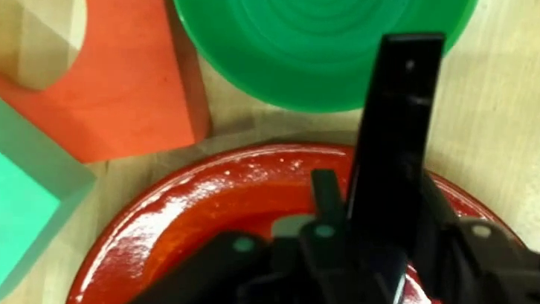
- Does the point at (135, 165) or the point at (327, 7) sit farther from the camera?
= point at (135, 165)
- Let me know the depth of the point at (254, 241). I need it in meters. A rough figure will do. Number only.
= 0.12
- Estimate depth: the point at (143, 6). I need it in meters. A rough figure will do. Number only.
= 0.23
